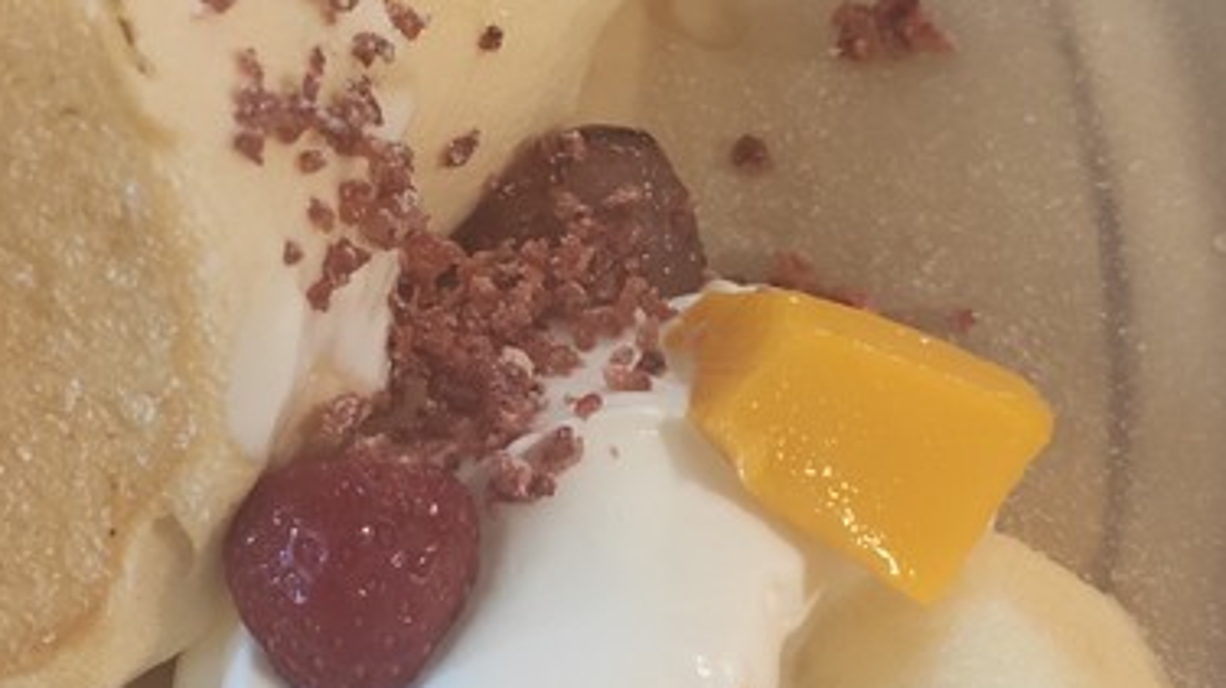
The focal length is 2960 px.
- dist the cherry located at (x=353, y=572) to the mango cube located at (x=859, y=428): 47 millimeters.
- the mango cube observed depth: 262 millimeters.
- farther from viewpoint the cherry located at (x=353, y=572) vs the spot at (x=1054, y=40): The spot at (x=1054, y=40).
- the spot at (x=542, y=340) camera depth: 280 millimeters.
- the spot at (x=76, y=249) vs the spot at (x=1106, y=57) nearer: The spot at (x=76, y=249).
- the spot at (x=76, y=249) distance from the spot at (x=1106, y=57): 116 millimeters.
